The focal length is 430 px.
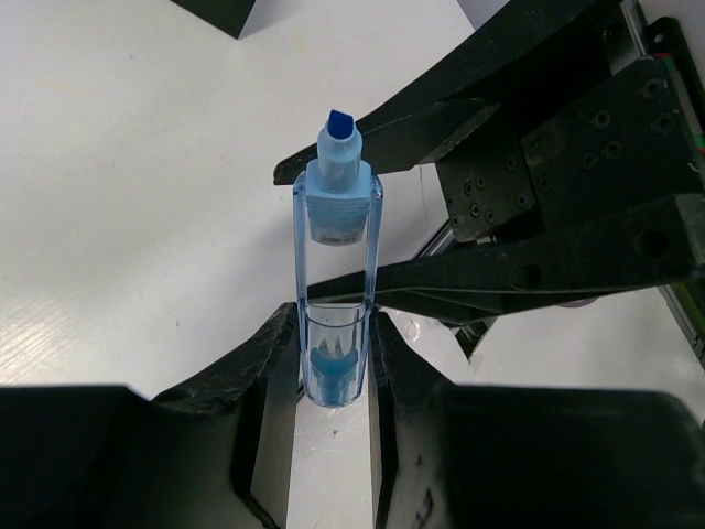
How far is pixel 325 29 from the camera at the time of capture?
464mm

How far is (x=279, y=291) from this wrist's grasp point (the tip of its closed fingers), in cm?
25.2

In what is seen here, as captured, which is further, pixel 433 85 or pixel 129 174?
pixel 129 174

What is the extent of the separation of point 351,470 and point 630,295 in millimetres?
564

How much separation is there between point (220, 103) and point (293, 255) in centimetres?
15.3

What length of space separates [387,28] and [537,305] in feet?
1.52

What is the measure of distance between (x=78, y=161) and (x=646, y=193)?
0.36m

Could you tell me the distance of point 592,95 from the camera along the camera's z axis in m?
0.13

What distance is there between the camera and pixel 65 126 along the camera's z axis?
1.067 feet

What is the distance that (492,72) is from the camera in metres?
0.13

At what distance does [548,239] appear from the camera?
12.7cm

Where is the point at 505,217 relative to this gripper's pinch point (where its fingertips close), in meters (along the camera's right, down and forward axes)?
(0.065, -0.036, 0.017)

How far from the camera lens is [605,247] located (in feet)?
0.38

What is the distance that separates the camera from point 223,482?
6.3 cm

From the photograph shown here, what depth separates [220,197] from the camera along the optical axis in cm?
37.9

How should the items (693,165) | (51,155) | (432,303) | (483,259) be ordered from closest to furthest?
(693,165) → (483,259) → (432,303) → (51,155)

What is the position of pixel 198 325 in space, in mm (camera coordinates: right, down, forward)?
(-126, 47, 354)

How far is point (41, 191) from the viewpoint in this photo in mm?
311

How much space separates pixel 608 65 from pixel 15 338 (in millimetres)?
364

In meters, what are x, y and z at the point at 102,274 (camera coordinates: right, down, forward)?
(-0.188, 0.005, 0.324)

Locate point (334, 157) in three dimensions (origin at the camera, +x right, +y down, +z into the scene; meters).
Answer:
(-0.005, -0.029, 0.114)

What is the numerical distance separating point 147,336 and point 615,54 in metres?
0.34

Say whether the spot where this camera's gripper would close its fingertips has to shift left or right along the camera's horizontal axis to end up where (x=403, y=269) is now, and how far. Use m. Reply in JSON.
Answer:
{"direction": "right", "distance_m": 0.023}

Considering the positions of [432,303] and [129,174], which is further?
[129,174]

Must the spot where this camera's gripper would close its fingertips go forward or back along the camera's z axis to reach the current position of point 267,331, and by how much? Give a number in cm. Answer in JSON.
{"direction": "back", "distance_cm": 3.4}

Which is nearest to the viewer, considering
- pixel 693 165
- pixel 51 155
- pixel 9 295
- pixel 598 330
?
pixel 693 165

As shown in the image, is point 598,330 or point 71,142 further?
point 598,330
